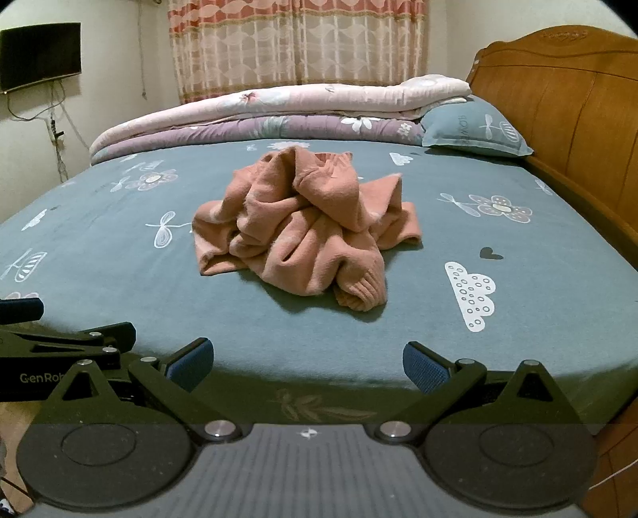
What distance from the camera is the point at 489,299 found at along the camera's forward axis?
0.333 meters

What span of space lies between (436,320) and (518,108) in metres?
1.163

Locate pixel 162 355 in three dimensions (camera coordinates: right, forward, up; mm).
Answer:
(-166, 295, -93)

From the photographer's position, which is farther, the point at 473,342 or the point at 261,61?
the point at 261,61

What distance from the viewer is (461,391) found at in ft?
0.227

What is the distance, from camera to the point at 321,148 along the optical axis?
947 millimetres

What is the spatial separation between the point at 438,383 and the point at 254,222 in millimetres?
284

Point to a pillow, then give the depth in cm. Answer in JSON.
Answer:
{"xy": [475, 128], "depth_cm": 84.3}

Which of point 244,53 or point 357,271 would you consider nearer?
point 357,271

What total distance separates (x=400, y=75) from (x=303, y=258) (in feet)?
8.454

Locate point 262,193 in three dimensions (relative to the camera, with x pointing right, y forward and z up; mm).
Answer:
(-56, 343, 95)

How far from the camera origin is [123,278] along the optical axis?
1.312ft

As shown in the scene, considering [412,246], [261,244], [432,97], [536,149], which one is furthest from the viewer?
[432,97]

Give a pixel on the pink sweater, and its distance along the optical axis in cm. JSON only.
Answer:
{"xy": [303, 235], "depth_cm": 34.5}

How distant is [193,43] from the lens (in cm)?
199.1

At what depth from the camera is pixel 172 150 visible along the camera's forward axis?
43.36 inches

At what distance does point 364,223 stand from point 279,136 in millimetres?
919

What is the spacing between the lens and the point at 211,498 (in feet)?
0.117

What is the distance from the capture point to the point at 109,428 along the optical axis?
0.153ft
